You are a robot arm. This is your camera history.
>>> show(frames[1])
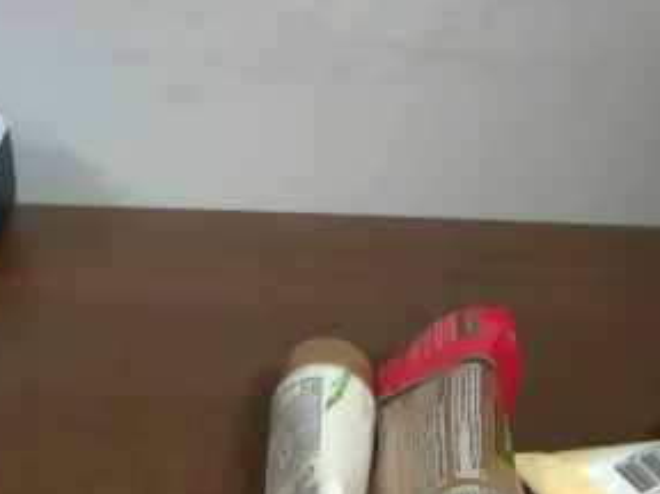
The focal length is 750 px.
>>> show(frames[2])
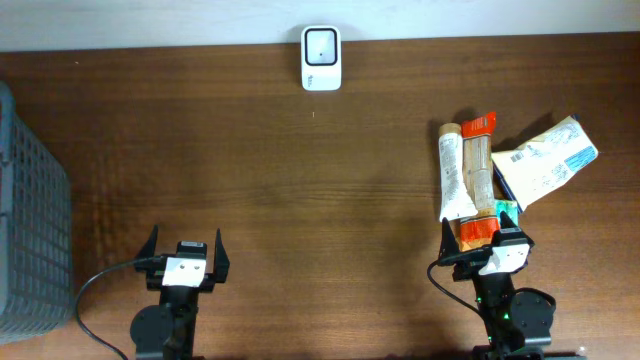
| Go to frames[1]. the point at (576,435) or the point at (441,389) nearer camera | the point at (441,389) |
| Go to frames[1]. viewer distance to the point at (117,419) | 37.5 centimetres |
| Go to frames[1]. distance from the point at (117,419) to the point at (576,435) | 23.7 centimetres |
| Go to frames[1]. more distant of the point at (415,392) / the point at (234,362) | the point at (234,362) |
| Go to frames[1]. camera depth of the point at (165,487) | 33.4 centimetres |
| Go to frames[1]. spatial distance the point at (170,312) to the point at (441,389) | 21.8 centimetres |
